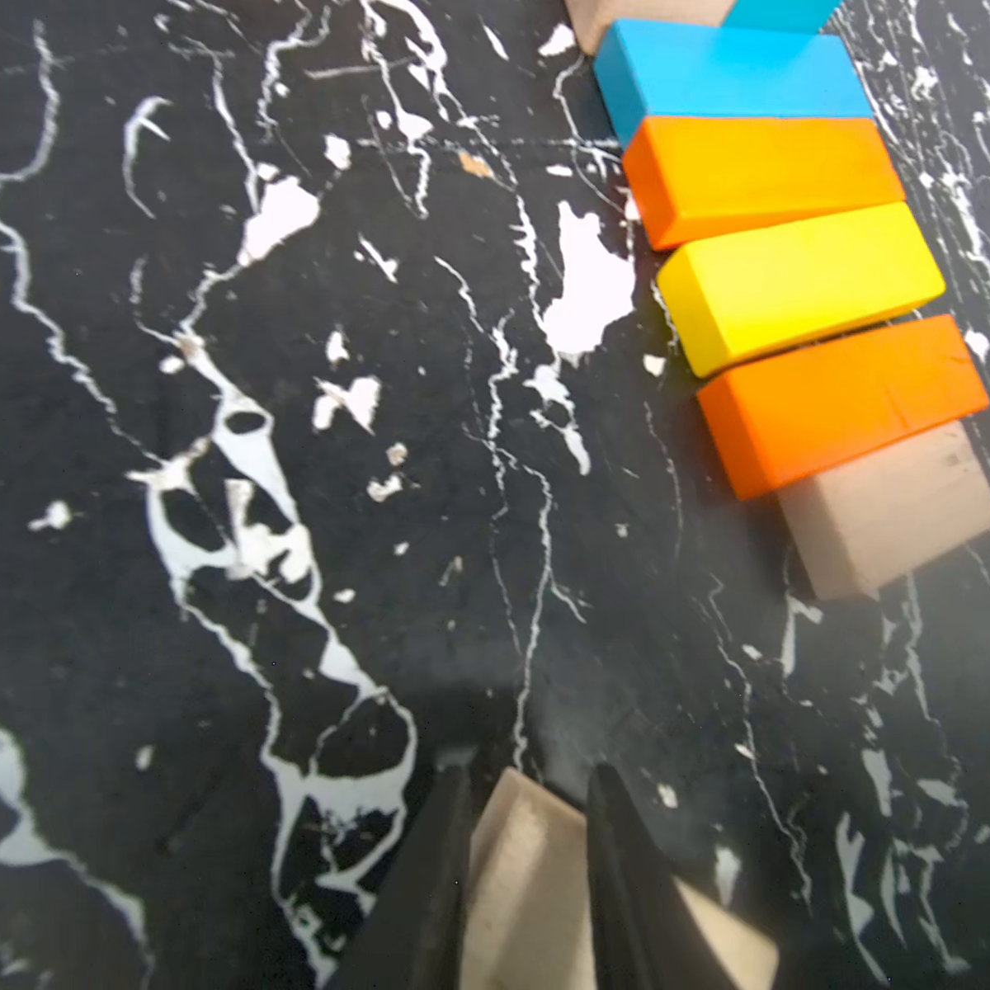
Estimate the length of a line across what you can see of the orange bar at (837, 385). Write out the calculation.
Physical size ≈ 2.9 cm
Edges: (822, 344), (864, 453)
Size in the image = √((864 - 822)² + (453 - 344)²) = 117 px
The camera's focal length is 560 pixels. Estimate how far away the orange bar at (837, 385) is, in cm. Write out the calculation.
Depth = focal length · physical size / size in the image = 560 · 2.9 / 117 = 13.9 cm
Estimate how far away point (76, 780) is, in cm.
8.8
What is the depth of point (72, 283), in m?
0.105
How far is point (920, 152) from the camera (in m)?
0.208
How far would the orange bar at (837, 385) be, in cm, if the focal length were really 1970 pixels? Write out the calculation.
Depth = focal length · physical size / size in the image = 1970 · 2.9 / 117 = 48.8 cm
